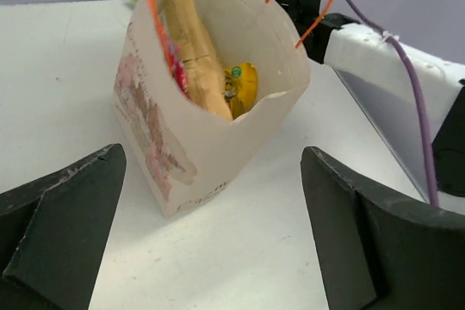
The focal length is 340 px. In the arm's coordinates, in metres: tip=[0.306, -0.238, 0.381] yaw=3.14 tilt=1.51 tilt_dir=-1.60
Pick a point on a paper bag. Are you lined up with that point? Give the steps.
Paper bag: pixel (180, 151)
Spot straight below the gripper: (112, 283)
Gap right in the image ≈ 0.029 m
Gap up in the image ≈ 0.101 m
Image right, in the arm's axes = (cos(yaw), sin(yaw)) = (cos(3.14), sin(3.14)) = (-1.000, 0.002)
Image up, in the arm's axes = (-sin(yaw), cos(yaw)) = (-0.002, -1.000)
Move = gap right × image right + gap up × image up = 0.029 × (-1.000, 0.002) + 0.101 × (-0.002, -1.000) = (-0.029, -0.101) m
Target = tip + move = (0.306, -0.238) + (-0.029, -0.101) = (0.277, -0.339) m
Distance to move = √((-0.029)² + (-0.101)²) = 0.105 m
Lined up (within 0.02 m)? 0.105 ≥ 0.02, so no
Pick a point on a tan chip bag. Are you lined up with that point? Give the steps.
Tan chip bag: pixel (194, 46)
Spot straight below the gripper: (112, 283)
Gap right in the image ≈ 0.020 m
Gap up in the image ≈ 0.195 m
Image right, in the arm's axes = (cos(yaw), sin(yaw)) = (cos(3.14), sin(3.14)) = (-1.000, 0.002)
Image up, in the arm's axes = (-sin(yaw), cos(yaw)) = (-0.002, -1.000)
Move = gap right × image right + gap up × image up = 0.020 × (-1.000, 0.002) + 0.195 × (-0.002, -1.000) = (-0.020, -0.195) m
Target = tip + move = (0.306, -0.238) + (-0.020, -0.195) = (0.286, -0.433) m
Distance to move = √((-0.020)² + (-0.195)²) = 0.196 m
Lined up (within 0.02 m)? 0.196 ≥ 0.02, so no
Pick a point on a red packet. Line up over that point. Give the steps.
Red packet: pixel (181, 74)
Spot straight below the gripper: (112, 283)
Gap right in the image ≈ 0.005 m
Gap up in the image ≈ 0.133 m
Image right, in the arm's axes = (cos(yaw), sin(yaw)) = (cos(3.14), sin(3.14)) = (-1.000, 0.002)
Image up, in the arm's axes = (-sin(yaw), cos(yaw)) = (-0.002, -1.000)
Move = gap right × image right + gap up × image up = 0.005 × (-1.000, 0.002) + 0.133 × (-0.002, -1.000) = (-0.005, -0.133) m
Target = tip + move = (0.306, -0.238) + (-0.005, -0.133) = (0.301, -0.371) m
Distance to move = √((-0.005)² + (-0.133)²) = 0.133 m
Lined up before moving (within 0.02 m)? 0.133 ≥ 0.02, so no
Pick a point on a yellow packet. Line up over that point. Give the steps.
Yellow packet: pixel (243, 83)
Spot straight below the gripper: (112, 283)
Gap right in the image ≈ 0.093 m
Gap up in the image ≈ 0.195 m
Image right, in the arm's axes = (cos(yaw), sin(yaw)) = (cos(3.14), sin(3.14)) = (-1.000, 0.002)
Image up, in the arm's axes = (-sin(yaw), cos(yaw)) = (-0.002, -1.000)
Move = gap right × image right + gap up × image up = 0.093 × (-1.000, 0.002) + 0.195 × (-0.002, -1.000) = (-0.093, -0.195) m
Target = tip + move = (0.306, -0.238) + (-0.093, -0.195) = (0.213, -0.433) m
Distance to move = √((-0.093)² + (-0.195)²) = 0.216 m
Lined up before moving (within 0.02 m)? 0.216 ≥ 0.02, so no
